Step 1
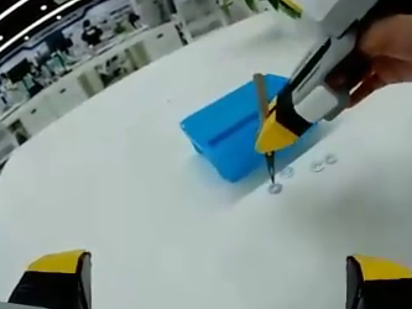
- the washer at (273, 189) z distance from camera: 28.2 cm
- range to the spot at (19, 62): 407.5 cm
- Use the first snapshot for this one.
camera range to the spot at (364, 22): 13.8 cm
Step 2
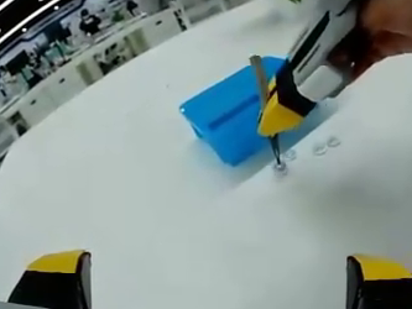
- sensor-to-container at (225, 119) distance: 38.6 cm
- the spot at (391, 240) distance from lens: 16.5 cm
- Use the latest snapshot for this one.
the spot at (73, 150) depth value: 55.8 cm
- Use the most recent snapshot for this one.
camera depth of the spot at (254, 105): 38.6 cm
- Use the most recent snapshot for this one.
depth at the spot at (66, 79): 230.8 cm
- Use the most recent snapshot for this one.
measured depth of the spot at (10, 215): 45.8 cm
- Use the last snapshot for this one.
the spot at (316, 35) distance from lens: 17.5 cm
